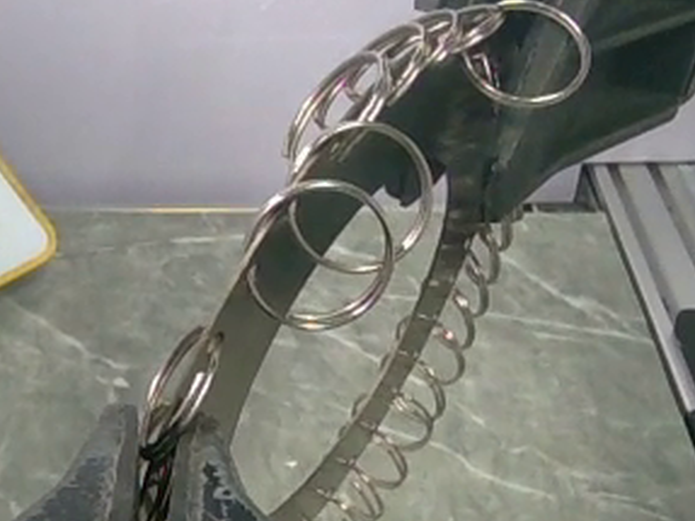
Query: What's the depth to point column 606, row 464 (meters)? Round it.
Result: 0.51 m
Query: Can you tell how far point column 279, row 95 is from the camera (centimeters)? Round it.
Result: 73 cm
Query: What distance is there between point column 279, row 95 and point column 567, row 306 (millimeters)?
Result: 268 mm
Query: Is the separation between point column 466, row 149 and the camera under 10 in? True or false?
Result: true
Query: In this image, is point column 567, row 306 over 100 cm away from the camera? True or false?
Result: false
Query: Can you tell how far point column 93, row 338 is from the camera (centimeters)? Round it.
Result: 59 cm
